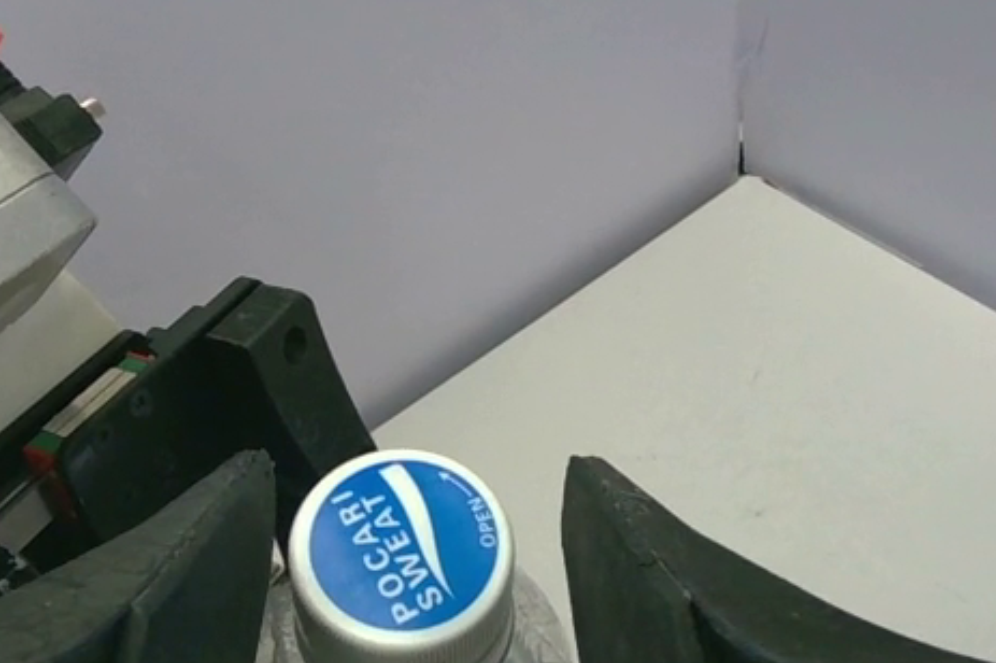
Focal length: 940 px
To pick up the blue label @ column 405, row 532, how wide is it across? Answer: roughly 2.4 centimetres
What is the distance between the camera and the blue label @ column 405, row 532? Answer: roughly 12.2 centimetres
